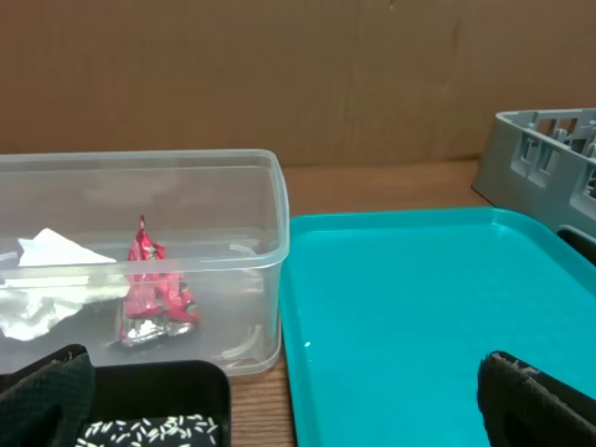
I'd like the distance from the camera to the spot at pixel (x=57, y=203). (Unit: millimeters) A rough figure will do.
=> Around 384 millimetres.
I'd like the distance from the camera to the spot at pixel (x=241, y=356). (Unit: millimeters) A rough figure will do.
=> Around 286 millimetres.
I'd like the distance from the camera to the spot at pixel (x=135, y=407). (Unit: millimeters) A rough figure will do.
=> Around 250 millimetres.
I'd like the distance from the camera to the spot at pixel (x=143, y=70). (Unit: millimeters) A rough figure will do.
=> Around 528 millimetres.
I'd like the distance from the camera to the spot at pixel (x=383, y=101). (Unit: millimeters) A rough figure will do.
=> Around 592 millimetres.
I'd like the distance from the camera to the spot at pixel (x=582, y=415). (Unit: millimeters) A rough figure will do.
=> Around 66 millimetres.
